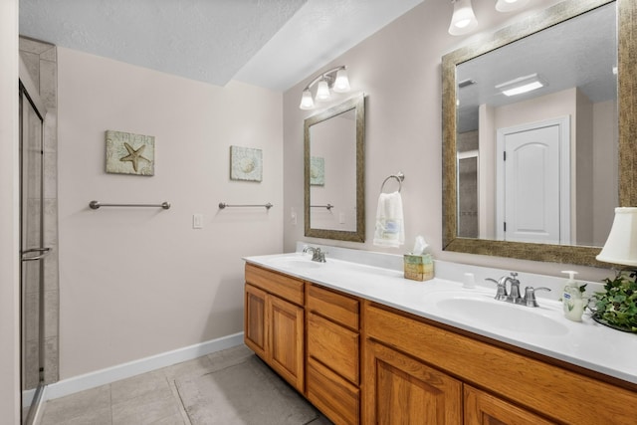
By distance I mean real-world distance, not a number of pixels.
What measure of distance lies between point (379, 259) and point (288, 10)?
4.90 ft

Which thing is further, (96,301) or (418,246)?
(96,301)

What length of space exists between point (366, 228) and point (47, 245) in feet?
6.66

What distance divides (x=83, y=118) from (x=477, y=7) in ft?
7.91

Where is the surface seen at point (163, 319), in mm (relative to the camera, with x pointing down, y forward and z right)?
(816, 2301, -1175)

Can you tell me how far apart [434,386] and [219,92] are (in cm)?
253

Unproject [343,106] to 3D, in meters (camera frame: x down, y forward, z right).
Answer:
(-0.78, 2.21, 0.19)

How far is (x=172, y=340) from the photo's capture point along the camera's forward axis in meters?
2.33

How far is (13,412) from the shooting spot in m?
1.05

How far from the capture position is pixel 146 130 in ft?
7.32

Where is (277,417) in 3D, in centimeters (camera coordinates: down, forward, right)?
(115, 170, -23)

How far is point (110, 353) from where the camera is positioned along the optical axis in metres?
2.10

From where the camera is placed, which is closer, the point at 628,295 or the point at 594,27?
the point at 628,295

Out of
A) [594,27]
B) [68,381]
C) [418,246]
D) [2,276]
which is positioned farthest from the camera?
[68,381]

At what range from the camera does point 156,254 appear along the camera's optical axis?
7.47ft

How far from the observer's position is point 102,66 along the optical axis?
206cm

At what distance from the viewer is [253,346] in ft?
7.32

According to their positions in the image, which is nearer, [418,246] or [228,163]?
[418,246]

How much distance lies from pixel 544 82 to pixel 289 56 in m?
1.66

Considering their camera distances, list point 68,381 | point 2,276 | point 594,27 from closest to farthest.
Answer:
1. point 2,276
2. point 594,27
3. point 68,381

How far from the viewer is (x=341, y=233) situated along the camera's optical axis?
224 centimetres

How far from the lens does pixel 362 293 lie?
1.34 m

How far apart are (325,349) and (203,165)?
67.6 inches
